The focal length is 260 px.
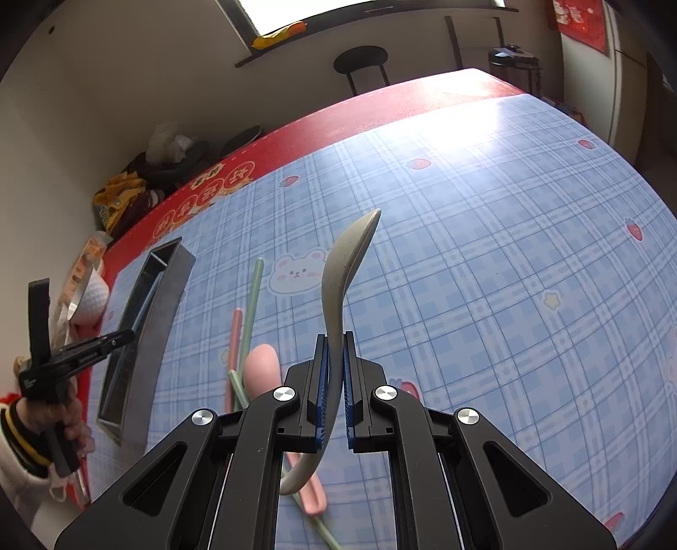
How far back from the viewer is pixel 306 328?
0.705 feet

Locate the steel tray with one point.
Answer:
(144, 321)

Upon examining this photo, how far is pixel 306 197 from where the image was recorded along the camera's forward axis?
31.4 cm

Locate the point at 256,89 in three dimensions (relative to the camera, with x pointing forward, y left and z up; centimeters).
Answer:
(92.5, 35.5, 87.8)

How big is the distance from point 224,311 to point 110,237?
2.752 ft

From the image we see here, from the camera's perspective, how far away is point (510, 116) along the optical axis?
0.885 ft

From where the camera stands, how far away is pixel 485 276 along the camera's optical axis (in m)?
0.178

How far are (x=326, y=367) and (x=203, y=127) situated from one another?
1357 millimetres

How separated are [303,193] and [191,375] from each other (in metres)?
0.255

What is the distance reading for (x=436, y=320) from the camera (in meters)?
0.177

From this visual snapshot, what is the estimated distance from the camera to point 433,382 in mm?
155

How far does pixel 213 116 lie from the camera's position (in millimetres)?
976

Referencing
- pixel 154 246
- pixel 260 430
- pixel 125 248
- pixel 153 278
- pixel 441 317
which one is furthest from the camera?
pixel 125 248

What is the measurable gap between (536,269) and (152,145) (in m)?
1.315

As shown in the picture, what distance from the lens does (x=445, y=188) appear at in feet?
0.786

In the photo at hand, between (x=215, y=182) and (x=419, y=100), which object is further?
(x=215, y=182)

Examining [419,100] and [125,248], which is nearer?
[419,100]

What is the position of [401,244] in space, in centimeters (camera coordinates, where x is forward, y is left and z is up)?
(22.4, -5.9, 3.2)

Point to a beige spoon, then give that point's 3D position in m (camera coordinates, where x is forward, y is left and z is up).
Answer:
(345,262), at (0.113, -0.005, 0.008)
